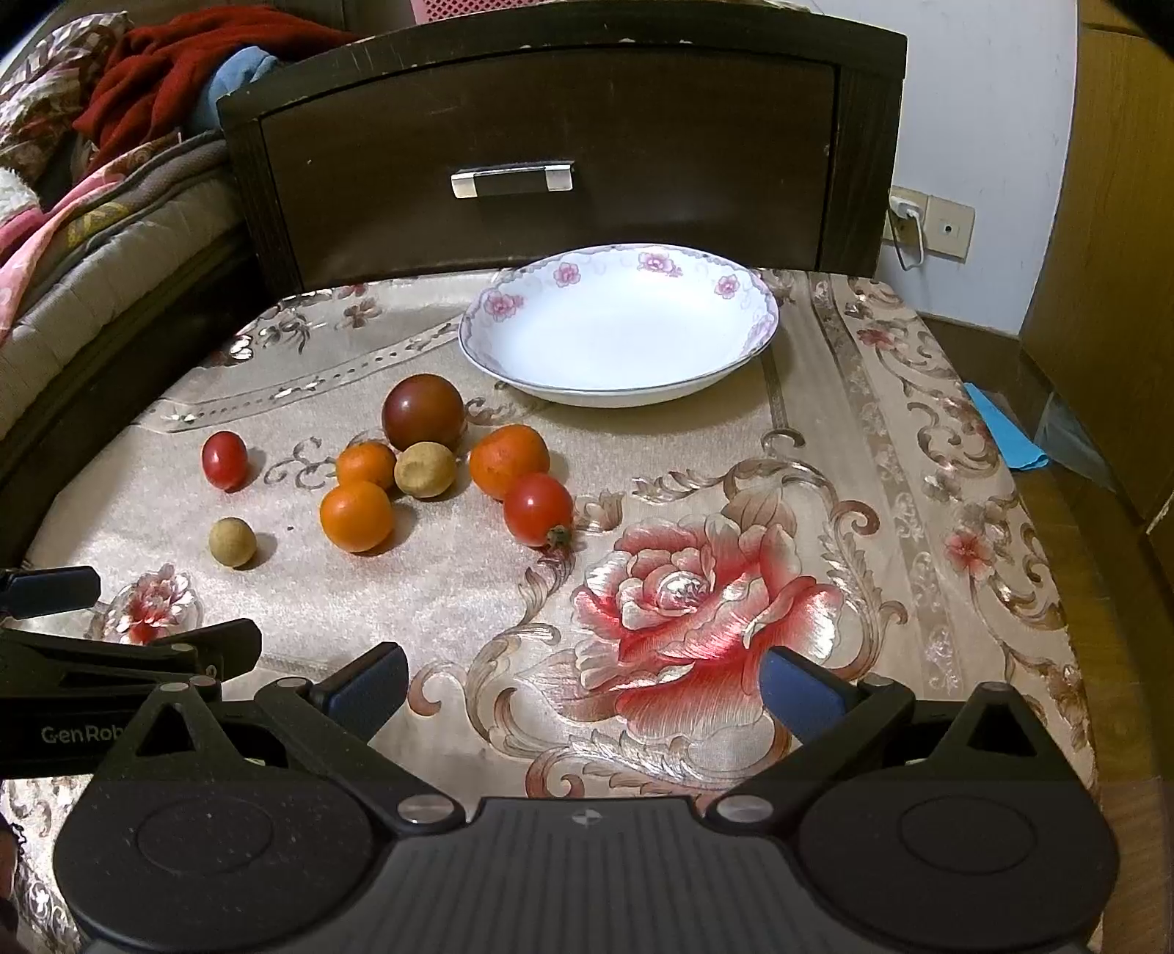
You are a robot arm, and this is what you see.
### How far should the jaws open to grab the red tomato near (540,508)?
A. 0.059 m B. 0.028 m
B

